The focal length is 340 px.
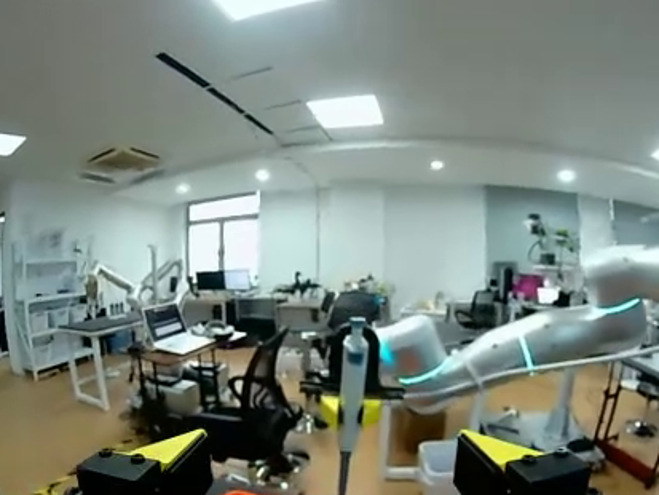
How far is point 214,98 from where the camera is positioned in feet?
8.273

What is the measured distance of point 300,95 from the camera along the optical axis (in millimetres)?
2656

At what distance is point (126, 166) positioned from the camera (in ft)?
12.446

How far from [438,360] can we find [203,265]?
5951mm

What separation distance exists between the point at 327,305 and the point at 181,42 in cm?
214.0

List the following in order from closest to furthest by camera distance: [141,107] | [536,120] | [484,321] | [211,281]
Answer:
[141,107] → [536,120] → [484,321] → [211,281]

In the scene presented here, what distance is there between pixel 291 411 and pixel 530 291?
4.374 m

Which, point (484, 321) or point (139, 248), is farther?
point (139, 248)

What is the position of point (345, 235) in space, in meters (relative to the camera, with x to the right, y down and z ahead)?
(0.246, -0.186, 5.238)

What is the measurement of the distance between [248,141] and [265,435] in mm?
3249

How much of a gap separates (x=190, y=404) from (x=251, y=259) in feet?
11.876

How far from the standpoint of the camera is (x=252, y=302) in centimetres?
542.4

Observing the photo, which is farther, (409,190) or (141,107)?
(409,190)

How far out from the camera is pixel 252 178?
4.872 m

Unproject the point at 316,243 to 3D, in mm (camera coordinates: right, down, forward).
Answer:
(-204, -66, 5497)

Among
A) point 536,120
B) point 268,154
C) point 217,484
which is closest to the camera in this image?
point 217,484

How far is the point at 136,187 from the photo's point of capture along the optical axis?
4405 mm

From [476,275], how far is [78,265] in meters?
5.841

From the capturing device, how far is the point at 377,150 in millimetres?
3792

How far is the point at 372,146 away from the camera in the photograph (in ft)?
11.954

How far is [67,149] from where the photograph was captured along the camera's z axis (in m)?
2.745

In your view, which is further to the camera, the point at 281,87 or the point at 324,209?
the point at 324,209

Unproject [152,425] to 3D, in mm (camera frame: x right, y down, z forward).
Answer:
(-1306, 1228, 1962)
